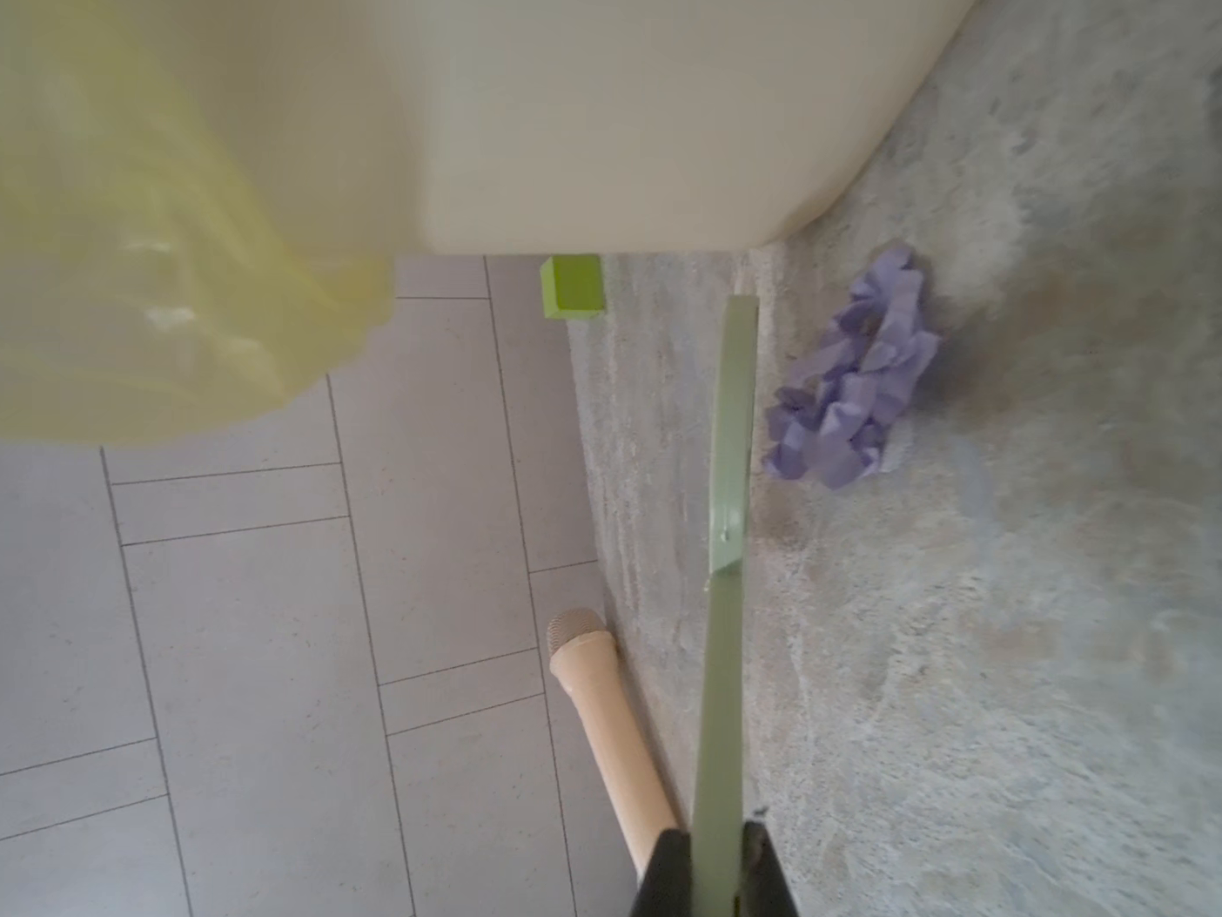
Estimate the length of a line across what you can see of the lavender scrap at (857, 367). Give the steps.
True span ≈ 2.8 cm
Edge pixels: (816, 348), (913, 395)
Span in the image = √((913 − 816)² + (395 − 348)²) = 108 px
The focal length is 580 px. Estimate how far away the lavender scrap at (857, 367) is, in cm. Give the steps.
Depth = focal length × true span ÷ span in the image = 580 × 2.8 ÷ 108 = 15.0 cm
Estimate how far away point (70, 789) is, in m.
0.38
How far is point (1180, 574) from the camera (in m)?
0.11
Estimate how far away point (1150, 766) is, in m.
0.12
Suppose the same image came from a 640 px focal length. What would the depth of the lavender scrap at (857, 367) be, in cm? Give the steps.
Depth = focal length × true span ÷ span in the image = 640 × 2.8 ÷ 108 = 16.6 cm
